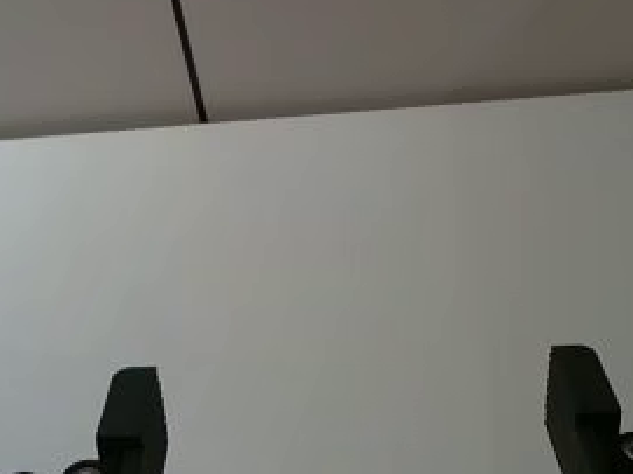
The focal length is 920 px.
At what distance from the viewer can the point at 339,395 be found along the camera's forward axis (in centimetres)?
37.3

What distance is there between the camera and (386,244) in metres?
0.427

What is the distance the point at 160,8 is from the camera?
0.460 metres

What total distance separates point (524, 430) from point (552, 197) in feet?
0.418

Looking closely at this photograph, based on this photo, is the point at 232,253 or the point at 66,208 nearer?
the point at 232,253

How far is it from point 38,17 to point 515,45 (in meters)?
0.247

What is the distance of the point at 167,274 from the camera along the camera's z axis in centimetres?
42.8

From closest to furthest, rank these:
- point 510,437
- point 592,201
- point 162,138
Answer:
1. point 510,437
2. point 592,201
3. point 162,138

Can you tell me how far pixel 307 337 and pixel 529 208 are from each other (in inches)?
4.87

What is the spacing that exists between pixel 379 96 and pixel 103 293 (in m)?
0.182

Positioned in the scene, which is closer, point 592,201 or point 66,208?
point 592,201

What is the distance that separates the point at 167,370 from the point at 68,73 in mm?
189

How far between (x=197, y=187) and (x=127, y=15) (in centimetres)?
9.6

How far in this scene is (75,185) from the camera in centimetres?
47.6

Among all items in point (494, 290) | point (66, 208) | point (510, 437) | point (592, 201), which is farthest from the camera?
point (66, 208)

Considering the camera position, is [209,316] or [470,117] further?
[470,117]

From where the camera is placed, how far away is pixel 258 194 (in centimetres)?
45.7

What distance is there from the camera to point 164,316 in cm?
41.0

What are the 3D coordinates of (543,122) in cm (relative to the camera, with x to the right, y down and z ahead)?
(11.7, -6.0, 47.3)

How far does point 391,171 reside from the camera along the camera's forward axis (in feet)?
1.508

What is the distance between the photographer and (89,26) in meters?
0.469

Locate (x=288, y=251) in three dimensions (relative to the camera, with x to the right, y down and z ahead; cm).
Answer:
(-1.3, 0.6, 42.9)

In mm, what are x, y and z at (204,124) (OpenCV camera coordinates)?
(-61, -62, 502)
